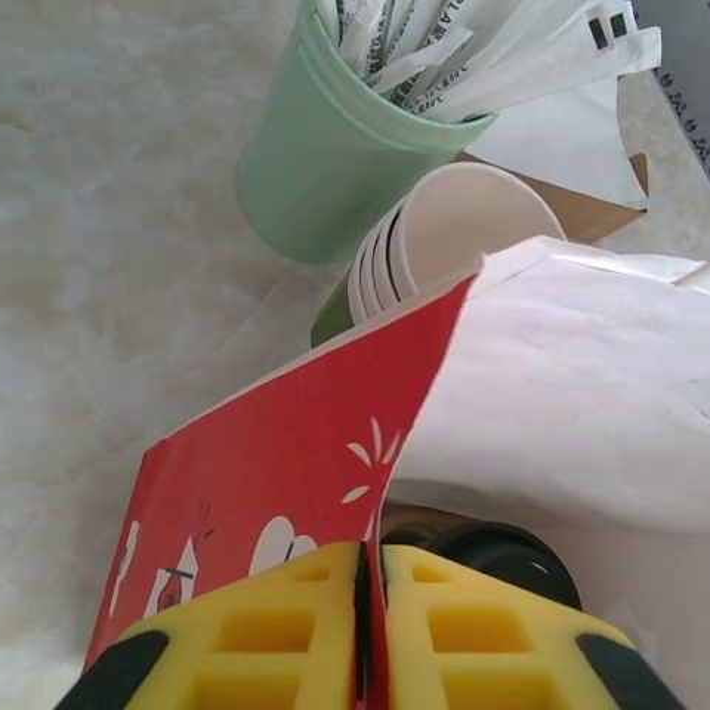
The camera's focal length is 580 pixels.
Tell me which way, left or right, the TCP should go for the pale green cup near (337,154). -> Left
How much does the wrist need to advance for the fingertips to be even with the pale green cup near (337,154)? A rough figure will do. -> 22 cm
